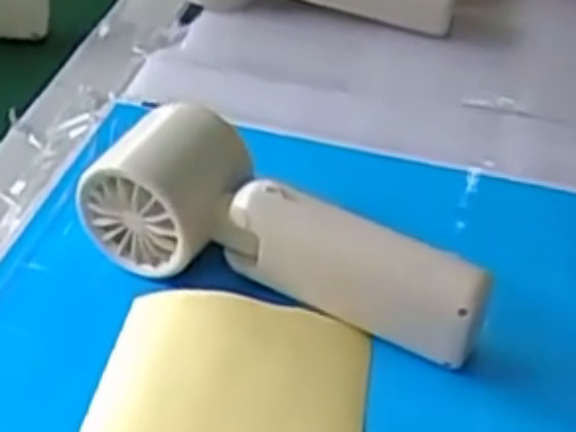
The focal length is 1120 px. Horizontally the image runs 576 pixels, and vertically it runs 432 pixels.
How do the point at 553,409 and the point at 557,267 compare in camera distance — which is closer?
the point at 553,409

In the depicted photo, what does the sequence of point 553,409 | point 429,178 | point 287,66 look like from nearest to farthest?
point 553,409, point 429,178, point 287,66

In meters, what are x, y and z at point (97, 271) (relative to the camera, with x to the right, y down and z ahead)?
(-0.079, 0.023, 0.463)

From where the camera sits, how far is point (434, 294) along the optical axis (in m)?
0.419

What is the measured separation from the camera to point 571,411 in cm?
41.8

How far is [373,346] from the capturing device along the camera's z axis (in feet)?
1.431

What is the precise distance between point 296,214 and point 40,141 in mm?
176

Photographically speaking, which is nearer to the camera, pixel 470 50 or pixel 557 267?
pixel 557 267

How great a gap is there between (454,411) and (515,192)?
0.482 ft

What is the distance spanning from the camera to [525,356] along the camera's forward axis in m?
0.442

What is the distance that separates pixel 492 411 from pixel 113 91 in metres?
0.268

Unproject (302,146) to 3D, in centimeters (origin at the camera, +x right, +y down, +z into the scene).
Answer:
(0.7, -3.4, 54.5)

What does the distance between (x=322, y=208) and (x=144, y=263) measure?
0.078 m

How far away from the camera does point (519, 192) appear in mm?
531

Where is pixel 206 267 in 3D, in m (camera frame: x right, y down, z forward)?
(-0.033, 0.021, 0.454)

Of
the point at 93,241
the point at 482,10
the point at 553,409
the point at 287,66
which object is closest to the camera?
the point at 553,409

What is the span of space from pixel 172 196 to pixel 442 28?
26.6 cm

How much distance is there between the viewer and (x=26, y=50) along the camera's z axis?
0.647 metres

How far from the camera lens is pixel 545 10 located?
686 mm

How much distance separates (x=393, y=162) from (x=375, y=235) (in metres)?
0.120

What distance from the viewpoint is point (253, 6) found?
2.160 ft

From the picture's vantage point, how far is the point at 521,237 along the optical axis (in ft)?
1.662

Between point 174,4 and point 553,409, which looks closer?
point 553,409
